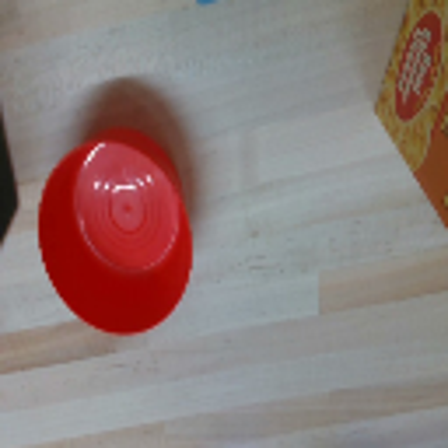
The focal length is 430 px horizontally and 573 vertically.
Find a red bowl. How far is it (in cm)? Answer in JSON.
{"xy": [117, 239], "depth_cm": 35.0}
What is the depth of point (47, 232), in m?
0.317
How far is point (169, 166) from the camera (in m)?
0.311
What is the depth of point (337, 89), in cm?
31.3
